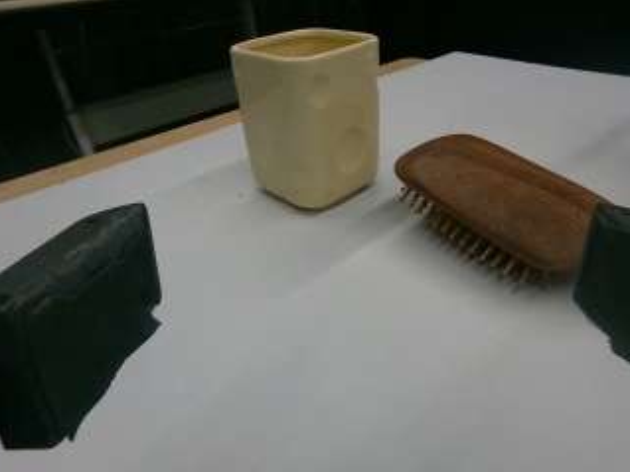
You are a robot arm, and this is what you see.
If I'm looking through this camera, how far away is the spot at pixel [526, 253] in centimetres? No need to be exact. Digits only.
21
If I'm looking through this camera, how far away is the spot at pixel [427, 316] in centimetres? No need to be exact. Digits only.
23
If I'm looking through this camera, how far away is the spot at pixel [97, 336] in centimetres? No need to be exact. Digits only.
7
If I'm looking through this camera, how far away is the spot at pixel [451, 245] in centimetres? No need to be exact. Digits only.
28
